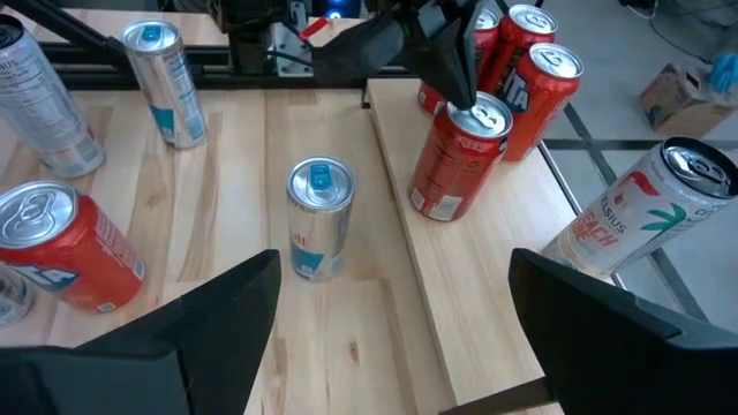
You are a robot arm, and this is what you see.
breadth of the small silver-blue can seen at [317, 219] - 4.9 centimeters.
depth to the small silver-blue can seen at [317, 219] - 28.0 centimeters.
